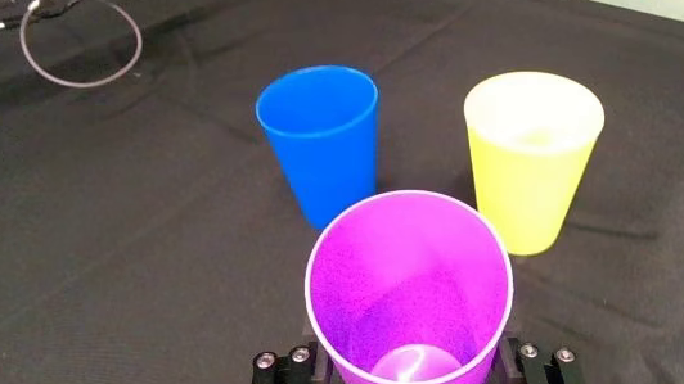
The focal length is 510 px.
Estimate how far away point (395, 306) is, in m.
0.186
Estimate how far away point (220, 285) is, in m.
0.279
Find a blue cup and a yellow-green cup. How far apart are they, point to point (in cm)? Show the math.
Blue cup: at (316, 114), depth ≈ 29.7 cm
Yellow-green cup: at (534, 121), depth ≈ 27.0 cm
Offset across the image ≈ 11.9 cm
Depth offset = 29.7 - 27.0 = 2.7 cm
Total distance = √(offset across the image² + depth offset²) = √(11.9² + 2.7²) = 12.2 cm
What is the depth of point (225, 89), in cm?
43.8
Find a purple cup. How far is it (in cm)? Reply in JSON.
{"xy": [408, 281], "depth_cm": 18.2}
